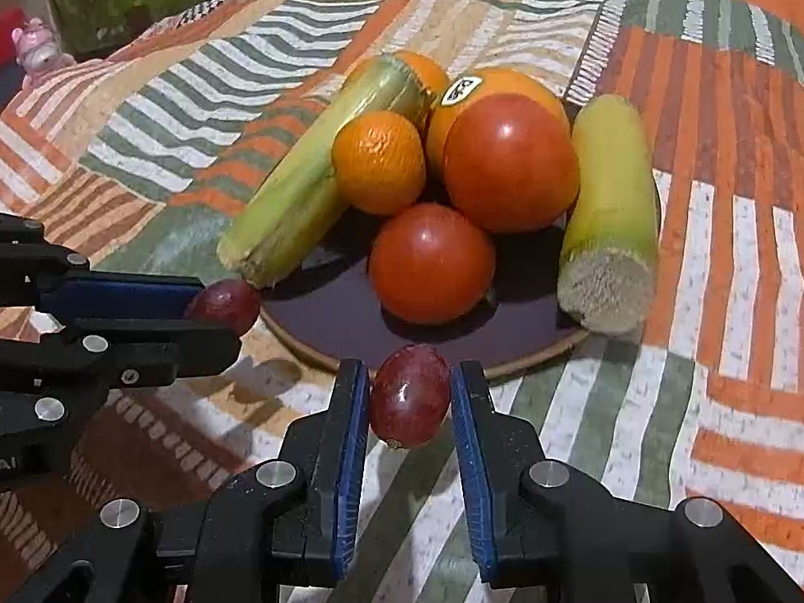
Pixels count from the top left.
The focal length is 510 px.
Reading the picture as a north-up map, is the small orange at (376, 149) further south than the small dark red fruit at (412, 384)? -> no
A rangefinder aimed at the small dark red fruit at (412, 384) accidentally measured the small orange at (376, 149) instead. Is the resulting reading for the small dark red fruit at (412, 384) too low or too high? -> too high
